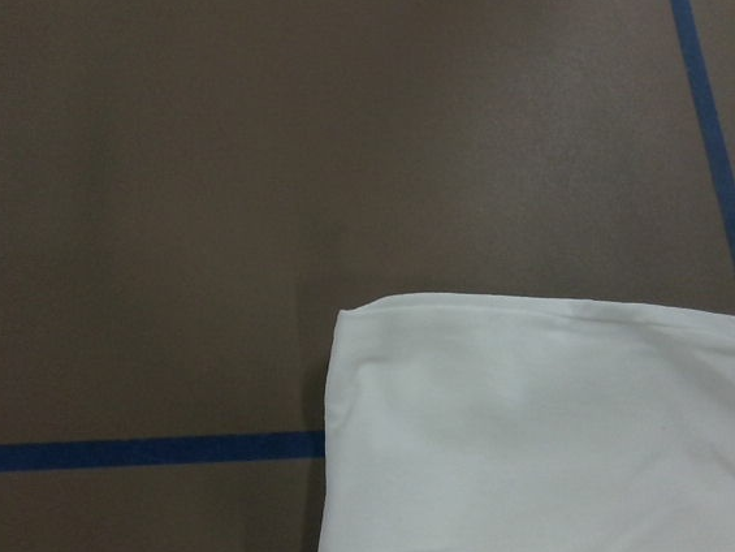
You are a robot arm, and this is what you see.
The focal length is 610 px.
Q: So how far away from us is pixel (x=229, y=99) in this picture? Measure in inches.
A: 10.9 inches
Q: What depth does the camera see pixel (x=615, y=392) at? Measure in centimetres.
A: 23.8 centimetres
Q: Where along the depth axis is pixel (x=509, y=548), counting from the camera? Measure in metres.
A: 0.219 metres
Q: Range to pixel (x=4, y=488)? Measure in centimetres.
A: 22.2 centimetres
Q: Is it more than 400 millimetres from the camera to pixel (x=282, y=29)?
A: nope
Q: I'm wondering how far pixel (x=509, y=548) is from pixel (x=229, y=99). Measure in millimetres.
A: 221 millimetres
